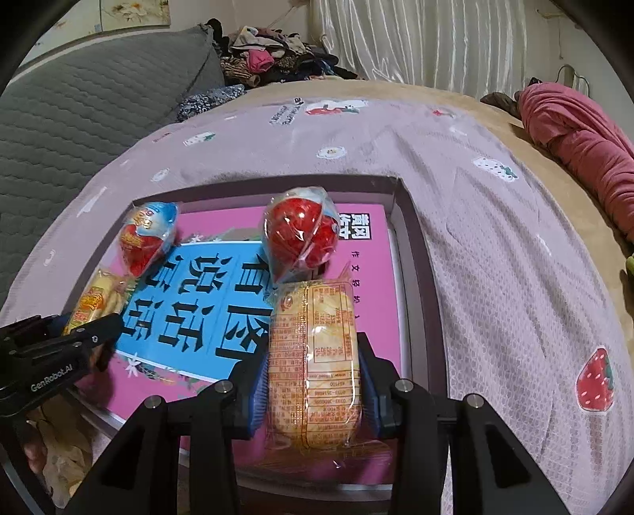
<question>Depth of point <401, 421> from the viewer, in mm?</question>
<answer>62 millimeters</answer>
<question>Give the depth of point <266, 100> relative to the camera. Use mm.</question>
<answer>671 millimeters</answer>
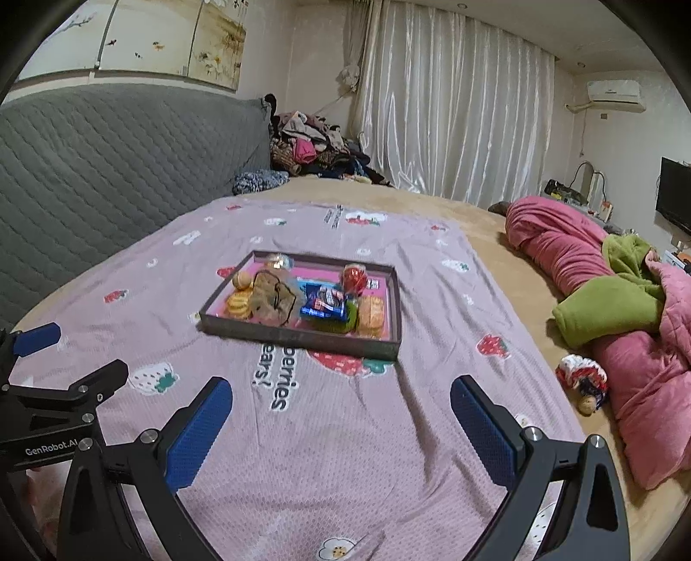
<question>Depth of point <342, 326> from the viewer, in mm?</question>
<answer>390 millimeters</answer>
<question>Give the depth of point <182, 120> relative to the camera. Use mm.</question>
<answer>753 millimeters</answer>
